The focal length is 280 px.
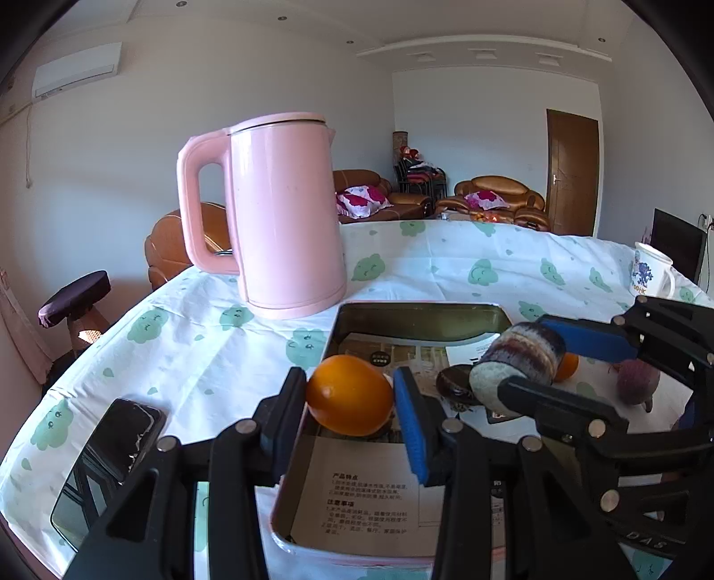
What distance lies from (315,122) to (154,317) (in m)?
0.296

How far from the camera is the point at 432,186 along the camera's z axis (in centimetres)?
362.8

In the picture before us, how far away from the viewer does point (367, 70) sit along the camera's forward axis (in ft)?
9.994

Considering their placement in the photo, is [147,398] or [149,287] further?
[149,287]

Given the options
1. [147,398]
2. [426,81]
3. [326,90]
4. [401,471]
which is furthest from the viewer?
[426,81]

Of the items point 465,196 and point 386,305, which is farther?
point 465,196

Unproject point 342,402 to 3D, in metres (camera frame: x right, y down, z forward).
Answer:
(-0.003, 0.039, 0.105)

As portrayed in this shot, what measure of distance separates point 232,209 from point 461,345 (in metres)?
0.275

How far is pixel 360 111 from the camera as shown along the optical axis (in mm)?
3235

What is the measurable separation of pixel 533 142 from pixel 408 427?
4.538 metres

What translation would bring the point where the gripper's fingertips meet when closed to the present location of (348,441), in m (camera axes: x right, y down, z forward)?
(0.000, 0.055, 0.033)

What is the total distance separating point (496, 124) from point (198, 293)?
4519 millimetres

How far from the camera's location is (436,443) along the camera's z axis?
71 mm

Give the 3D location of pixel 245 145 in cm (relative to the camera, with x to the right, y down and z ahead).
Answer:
(-10.5, -16.2, 22.8)

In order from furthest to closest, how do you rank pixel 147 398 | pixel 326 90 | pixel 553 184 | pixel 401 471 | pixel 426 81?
pixel 426 81, pixel 553 184, pixel 326 90, pixel 147 398, pixel 401 471

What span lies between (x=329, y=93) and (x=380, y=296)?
3582 mm

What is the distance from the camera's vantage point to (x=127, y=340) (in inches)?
9.13

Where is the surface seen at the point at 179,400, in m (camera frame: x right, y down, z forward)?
(-0.148, 0.083, 0.195)

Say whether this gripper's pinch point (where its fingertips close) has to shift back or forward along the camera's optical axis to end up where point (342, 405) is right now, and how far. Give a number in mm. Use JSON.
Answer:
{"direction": "back", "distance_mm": 26}

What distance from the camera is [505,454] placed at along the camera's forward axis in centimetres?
6.3

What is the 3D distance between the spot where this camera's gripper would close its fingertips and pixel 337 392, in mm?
25

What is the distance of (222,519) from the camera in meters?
0.041

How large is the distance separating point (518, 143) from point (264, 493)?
4.575 metres

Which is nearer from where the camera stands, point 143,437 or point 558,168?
point 143,437

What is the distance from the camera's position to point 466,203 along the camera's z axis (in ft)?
10.049

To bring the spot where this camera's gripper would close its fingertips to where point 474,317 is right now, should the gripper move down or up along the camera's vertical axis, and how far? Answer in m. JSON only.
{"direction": "up", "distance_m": 0.023}

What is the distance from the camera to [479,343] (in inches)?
9.29
